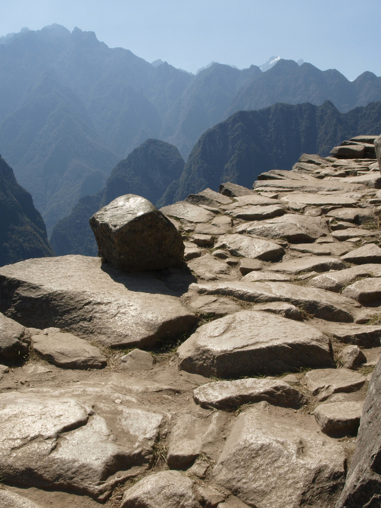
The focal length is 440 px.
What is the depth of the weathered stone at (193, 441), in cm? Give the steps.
Endpoints: (221, 411), (168, 465)
True size ≈ 36.8 cm
Size in the image = √((221 − 168)² + (465 − 411)²) = 76 px
Depth = focal length × true size ÷ size in the image = 440 × 36.8 ÷ 76 = 213.1 cm
